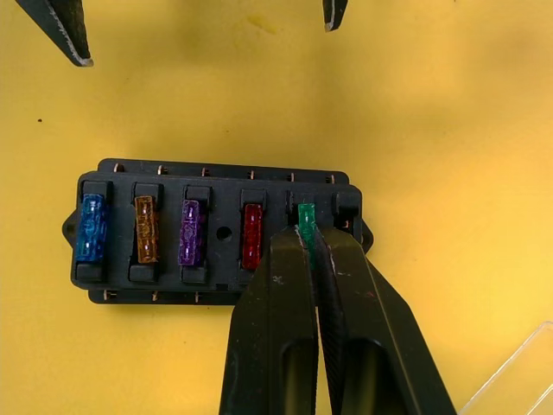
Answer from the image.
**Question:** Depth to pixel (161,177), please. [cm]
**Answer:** 11.0 cm

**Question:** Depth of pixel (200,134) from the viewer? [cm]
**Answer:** 13.8 cm

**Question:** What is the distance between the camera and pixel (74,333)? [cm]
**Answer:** 12.6 cm

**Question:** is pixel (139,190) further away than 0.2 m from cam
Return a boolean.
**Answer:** false

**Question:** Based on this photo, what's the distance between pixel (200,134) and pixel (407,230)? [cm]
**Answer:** 9.5 cm

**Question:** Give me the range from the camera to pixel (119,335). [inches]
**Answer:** 5.0 in

